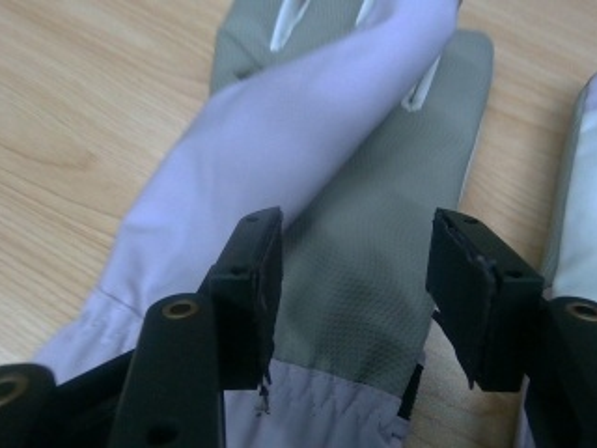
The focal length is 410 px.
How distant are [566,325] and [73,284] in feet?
0.487

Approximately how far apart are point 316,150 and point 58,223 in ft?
0.360

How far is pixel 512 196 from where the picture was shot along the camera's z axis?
16.2 centimetres

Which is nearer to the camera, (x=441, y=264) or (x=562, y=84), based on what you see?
(x=441, y=264)

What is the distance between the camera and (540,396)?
6.3cm

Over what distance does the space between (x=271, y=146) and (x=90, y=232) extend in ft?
0.295

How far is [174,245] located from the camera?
0.105 meters

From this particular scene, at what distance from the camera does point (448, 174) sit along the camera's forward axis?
128 mm

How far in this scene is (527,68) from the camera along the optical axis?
187 mm

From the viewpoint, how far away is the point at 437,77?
0.160m

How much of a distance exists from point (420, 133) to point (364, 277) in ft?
0.224

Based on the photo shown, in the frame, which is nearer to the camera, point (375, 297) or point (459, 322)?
point (459, 322)

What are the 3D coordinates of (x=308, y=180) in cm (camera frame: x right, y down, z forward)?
(0.3, -1.1, 10.2)

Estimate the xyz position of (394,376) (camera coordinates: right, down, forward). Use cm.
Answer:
(2.3, 3.6, 9.6)

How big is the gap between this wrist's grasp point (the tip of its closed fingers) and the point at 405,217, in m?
0.019

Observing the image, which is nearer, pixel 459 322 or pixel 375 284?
pixel 459 322

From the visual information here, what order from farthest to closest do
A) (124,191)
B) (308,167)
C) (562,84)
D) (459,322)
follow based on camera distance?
(562,84) → (124,191) → (308,167) → (459,322)

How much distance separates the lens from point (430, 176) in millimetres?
126

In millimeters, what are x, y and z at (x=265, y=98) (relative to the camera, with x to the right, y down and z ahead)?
(-8, -33, 106)

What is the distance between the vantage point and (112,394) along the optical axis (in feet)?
0.187

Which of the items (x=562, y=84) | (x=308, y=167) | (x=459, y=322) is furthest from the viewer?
(x=562, y=84)

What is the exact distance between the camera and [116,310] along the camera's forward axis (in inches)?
4.04

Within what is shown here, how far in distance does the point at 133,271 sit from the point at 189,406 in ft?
0.222

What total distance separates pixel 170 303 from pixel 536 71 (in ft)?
0.653

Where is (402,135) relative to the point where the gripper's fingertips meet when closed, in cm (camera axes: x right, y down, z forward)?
(2.3, -3.8, 3.3)

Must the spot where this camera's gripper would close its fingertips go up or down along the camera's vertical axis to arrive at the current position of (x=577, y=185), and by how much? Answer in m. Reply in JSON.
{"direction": "up", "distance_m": 0.020}

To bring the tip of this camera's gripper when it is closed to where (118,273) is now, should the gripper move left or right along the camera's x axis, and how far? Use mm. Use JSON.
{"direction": "left", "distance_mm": 60}
